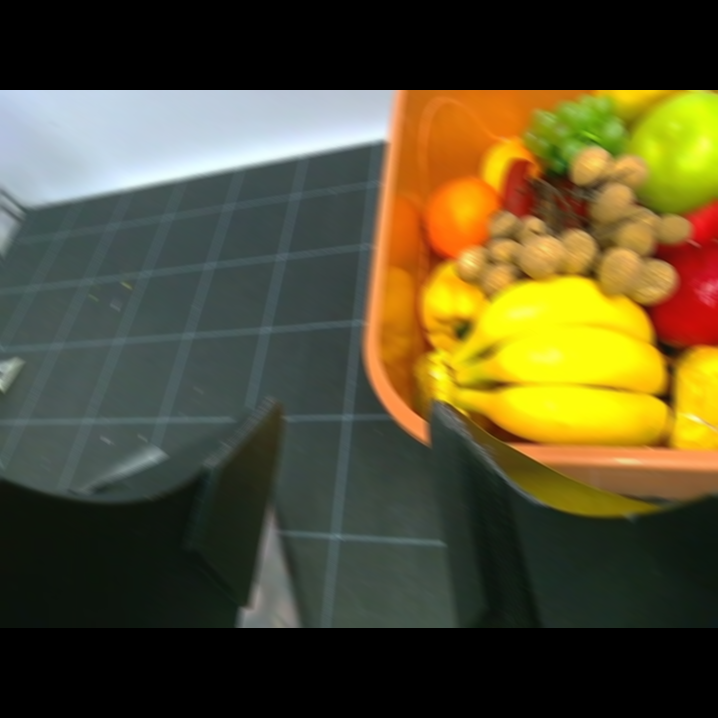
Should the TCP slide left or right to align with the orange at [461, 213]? right
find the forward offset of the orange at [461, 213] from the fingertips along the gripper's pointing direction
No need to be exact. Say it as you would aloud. ten inches
